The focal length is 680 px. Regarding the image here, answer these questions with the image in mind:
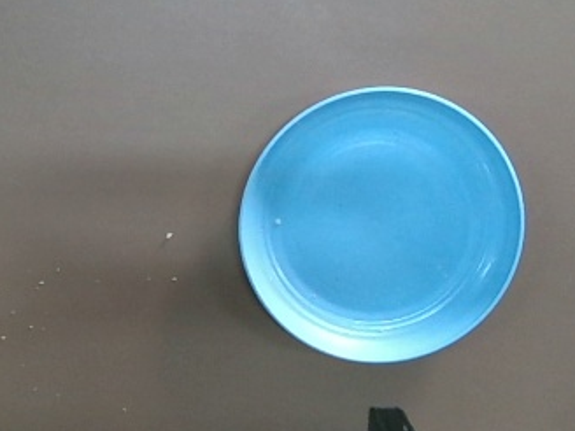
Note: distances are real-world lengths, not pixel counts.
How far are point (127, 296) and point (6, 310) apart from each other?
0.09m

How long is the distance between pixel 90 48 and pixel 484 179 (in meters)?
0.29

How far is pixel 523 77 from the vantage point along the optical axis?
1.636 feet

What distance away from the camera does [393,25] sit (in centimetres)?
48.2

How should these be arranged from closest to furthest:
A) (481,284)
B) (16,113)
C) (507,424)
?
(16,113), (481,284), (507,424)

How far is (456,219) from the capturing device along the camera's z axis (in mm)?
508

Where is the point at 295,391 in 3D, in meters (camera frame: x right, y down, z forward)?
(0.005, 0.135, 0.536)

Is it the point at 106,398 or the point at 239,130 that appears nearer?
the point at 239,130

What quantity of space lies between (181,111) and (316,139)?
0.323 feet

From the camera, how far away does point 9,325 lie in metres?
0.50

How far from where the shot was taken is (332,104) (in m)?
0.47

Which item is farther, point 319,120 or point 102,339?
point 102,339

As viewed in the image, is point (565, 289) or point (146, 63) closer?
point (146, 63)

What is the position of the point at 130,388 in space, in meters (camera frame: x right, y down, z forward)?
(-0.121, 0.133, 0.524)

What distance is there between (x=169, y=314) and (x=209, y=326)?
3.2 centimetres

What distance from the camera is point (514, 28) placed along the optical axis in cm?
49.0

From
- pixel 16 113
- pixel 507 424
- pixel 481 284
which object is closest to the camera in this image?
pixel 16 113

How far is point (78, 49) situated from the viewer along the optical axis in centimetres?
46.5

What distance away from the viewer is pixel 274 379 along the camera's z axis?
0.53m

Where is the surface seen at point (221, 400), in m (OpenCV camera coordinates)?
(-0.052, 0.142, 0.533)

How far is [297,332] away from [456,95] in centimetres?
20.5

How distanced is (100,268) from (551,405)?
361 mm

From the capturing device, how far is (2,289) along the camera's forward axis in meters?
0.50
